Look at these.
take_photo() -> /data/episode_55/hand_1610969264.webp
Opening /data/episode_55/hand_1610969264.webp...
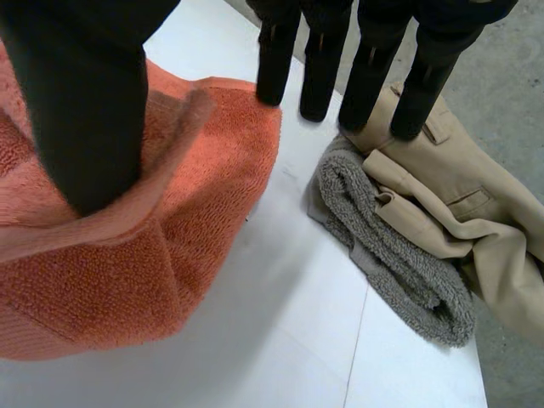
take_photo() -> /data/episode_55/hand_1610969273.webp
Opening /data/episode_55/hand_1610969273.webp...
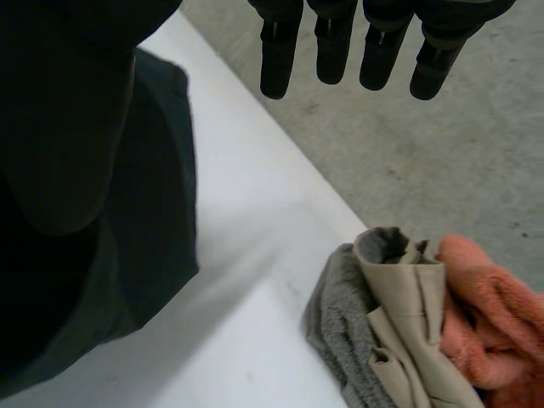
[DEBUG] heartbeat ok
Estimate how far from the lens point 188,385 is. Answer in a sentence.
The distance between the camera and point 188,385 comes out to 19.3 centimeters.
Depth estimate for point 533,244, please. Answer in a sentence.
The z-distance from the camera to point 533,244 is 58.3 centimeters.
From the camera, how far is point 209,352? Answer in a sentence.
The camera sees point 209,352 at a depth of 21.8 centimeters.
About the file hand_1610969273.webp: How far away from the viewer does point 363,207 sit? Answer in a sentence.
In camera coordinates, point 363,207 has a depth of 67.9 centimeters.
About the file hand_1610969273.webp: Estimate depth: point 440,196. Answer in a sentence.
Seen from the camera, point 440,196 lies at a depth of 62.1 centimeters.
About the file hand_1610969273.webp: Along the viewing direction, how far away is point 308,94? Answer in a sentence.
From the look of it, point 308,94 is 67.1 centimeters from the camera.
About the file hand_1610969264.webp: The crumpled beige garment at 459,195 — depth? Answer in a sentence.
The crumpled beige garment at 459,195 sits 24.0 centimeters from the camera.
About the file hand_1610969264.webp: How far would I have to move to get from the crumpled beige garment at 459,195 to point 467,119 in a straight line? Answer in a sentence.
The segment joining the crumpled beige garment at 459,195 and point 467,119 has a length of 44.0 centimeters.
